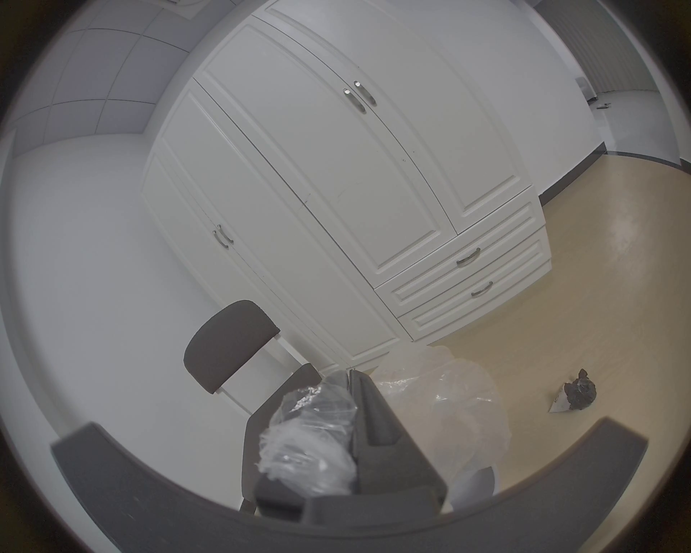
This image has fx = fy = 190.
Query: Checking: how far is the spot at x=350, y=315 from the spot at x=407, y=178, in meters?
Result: 0.612
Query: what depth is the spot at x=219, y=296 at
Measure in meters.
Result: 0.928
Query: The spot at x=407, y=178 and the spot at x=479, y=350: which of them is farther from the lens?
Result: spot at x=479, y=350
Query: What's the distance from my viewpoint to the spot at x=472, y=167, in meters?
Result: 0.516
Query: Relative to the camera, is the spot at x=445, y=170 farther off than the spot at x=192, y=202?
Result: No.
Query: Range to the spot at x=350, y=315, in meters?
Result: 0.855
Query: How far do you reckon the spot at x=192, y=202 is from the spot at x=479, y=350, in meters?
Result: 1.473
